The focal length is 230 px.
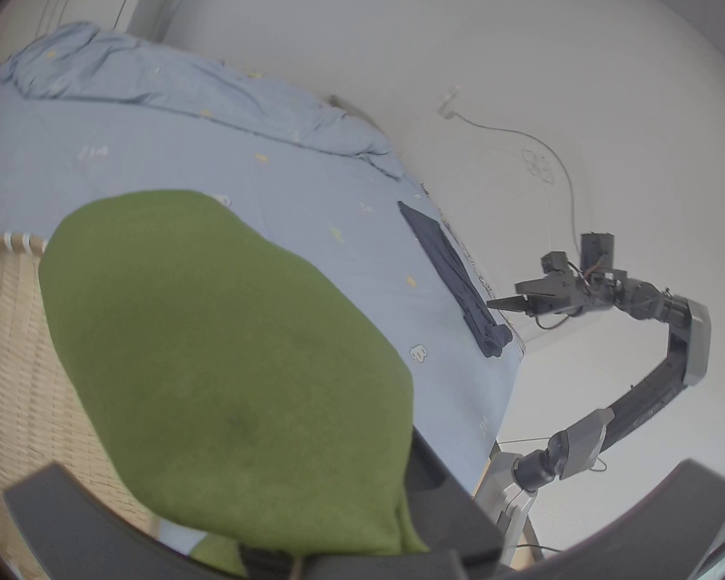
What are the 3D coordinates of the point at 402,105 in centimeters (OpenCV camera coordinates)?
(28.3, -132.8, 134.8)

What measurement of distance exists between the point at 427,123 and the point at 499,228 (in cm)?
80.0

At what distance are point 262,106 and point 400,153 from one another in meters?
1.073

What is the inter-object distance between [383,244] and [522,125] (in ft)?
3.448

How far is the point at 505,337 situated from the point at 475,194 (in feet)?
2.385

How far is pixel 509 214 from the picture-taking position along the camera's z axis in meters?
0.940

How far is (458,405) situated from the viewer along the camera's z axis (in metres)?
0.428

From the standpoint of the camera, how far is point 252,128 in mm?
458

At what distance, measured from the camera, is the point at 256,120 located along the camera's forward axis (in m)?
0.466

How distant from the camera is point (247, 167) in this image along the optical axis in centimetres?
38.5

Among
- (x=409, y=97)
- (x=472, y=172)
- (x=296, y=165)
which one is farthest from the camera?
(x=409, y=97)

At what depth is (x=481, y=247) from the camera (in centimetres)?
105.5

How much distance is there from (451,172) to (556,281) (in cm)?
111.7

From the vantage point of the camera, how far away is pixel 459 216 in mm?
1117

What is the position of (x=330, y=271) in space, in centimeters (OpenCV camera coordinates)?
(-5.6, -3.3, 39.5)

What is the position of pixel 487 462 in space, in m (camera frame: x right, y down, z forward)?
(0.270, 0.381, 0.386)

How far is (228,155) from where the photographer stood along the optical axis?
36.8cm

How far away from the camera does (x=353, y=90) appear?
1.322 metres

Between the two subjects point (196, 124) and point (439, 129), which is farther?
point (439, 129)

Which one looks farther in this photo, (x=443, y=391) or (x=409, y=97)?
(x=409, y=97)

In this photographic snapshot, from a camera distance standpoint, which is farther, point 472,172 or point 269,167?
point 472,172

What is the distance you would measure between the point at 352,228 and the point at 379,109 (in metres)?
1.632

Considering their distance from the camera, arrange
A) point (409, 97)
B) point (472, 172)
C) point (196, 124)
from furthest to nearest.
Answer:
point (409, 97) → point (472, 172) → point (196, 124)
